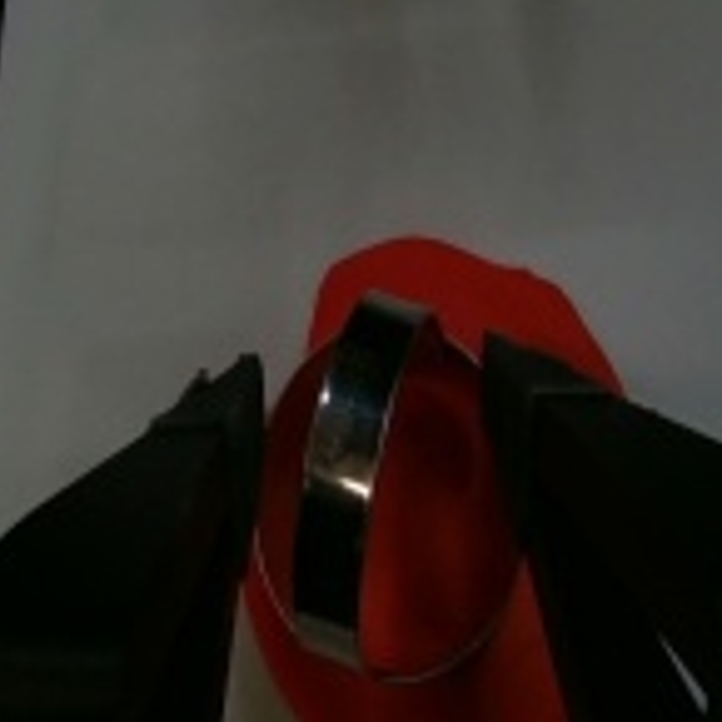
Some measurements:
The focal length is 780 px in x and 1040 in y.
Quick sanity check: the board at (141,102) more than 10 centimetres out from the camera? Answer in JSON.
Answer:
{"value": true}
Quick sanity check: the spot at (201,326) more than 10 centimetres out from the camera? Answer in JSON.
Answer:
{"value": true}
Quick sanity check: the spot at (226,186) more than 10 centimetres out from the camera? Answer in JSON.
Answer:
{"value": true}
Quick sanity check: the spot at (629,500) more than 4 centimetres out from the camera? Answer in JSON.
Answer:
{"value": true}
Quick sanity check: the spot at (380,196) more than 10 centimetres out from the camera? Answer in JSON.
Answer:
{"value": true}
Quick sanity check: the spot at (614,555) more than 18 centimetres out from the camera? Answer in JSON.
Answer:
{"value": false}
